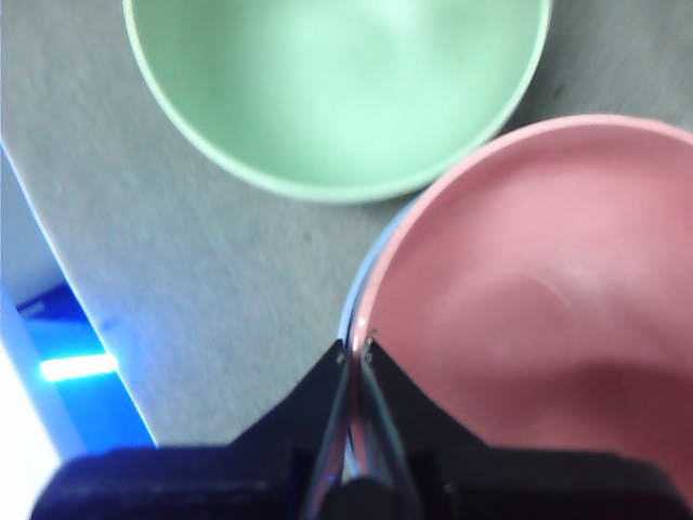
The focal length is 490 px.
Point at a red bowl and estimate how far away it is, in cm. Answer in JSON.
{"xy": [540, 283], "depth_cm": 17.6}
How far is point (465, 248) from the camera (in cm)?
16.8
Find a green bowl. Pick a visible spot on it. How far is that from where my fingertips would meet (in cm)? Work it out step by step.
Where the fingertips would meet: at (359, 375), depth ≈ 12.3 cm
Green bowl: at (335, 86), depth ≈ 23.8 cm
Forward = object depth − fingertip depth = 23.8 − 12.3 = 11.5 cm
Right of the fingertips ≈ -1.1 cm
Down from the fingertips ≈ -11.4 cm
Straight-line distance = √(forward² + right² + down²) = √(11.5² + (-1.1)² + (-11.4)²) = 16.2 cm
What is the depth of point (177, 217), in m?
0.236
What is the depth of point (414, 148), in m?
0.226
